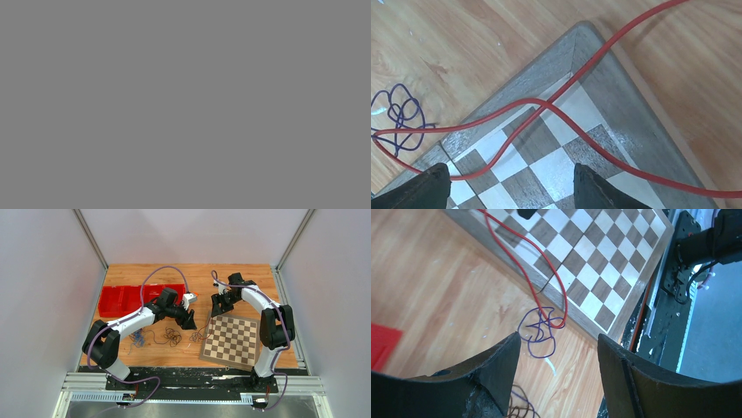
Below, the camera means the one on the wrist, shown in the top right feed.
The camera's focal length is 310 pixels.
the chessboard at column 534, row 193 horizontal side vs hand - right
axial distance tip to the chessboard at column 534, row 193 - 2.4 cm
